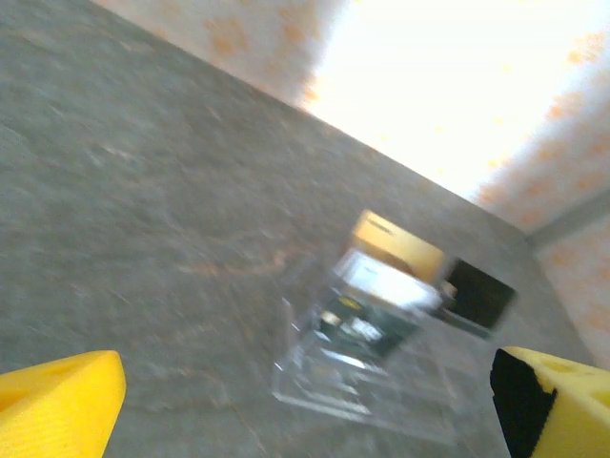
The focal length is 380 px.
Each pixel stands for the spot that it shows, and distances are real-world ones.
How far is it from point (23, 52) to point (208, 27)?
0.707 feet

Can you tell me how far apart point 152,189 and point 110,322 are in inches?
4.87

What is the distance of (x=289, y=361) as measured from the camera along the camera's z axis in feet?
0.99

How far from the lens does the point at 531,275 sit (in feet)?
2.35

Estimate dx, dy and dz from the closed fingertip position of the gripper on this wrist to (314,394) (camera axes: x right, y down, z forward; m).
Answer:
(0.010, 0.096, 0.205)

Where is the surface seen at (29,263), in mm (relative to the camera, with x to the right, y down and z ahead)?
(-171, 21, 235)

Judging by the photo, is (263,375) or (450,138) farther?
(450,138)

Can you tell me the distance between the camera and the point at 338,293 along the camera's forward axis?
0.27 metres

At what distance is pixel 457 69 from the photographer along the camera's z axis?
1.756 feet

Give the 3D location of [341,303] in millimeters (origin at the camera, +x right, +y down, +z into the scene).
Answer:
(30, 54, 274)

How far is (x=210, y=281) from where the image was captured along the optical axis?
30.4 centimetres

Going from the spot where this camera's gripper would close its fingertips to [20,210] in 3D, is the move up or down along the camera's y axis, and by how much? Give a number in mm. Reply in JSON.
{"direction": "up", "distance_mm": 48}

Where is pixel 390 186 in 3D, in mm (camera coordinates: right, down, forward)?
(140, -67, 583)

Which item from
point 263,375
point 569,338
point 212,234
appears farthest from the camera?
point 569,338

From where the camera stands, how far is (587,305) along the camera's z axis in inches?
29.01

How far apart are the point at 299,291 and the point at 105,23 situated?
36.4 centimetres

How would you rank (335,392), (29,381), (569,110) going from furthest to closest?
(569,110)
(335,392)
(29,381)

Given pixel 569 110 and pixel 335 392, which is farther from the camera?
pixel 569 110

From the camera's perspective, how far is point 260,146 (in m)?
0.45

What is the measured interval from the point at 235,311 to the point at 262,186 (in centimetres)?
15.5

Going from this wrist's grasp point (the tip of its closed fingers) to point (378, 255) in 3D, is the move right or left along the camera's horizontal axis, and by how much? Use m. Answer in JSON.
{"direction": "right", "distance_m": 0.059}

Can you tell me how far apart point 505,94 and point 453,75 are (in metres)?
0.10

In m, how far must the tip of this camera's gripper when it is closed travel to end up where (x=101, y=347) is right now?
0.19

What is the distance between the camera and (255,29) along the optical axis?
1.553 feet

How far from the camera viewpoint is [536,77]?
55.4 centimetres

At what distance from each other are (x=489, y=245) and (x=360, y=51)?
41.5cm

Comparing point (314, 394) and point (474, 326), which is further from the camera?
point (474, 326)
